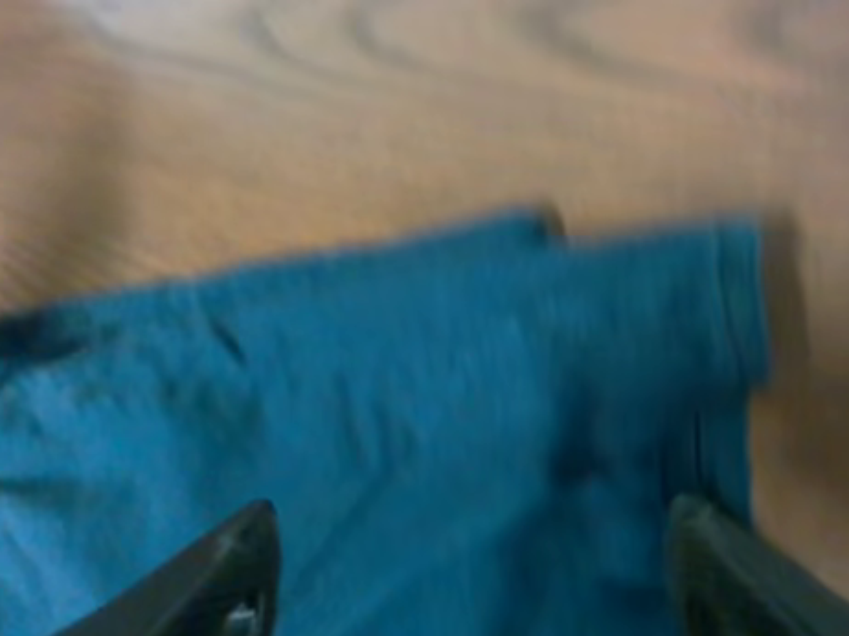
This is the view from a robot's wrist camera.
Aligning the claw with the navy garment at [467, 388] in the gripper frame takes 0.001 metres left and 0.037 metres down.
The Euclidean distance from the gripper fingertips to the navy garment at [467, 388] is 0.119 metres.
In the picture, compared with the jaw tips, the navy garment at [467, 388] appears higher.
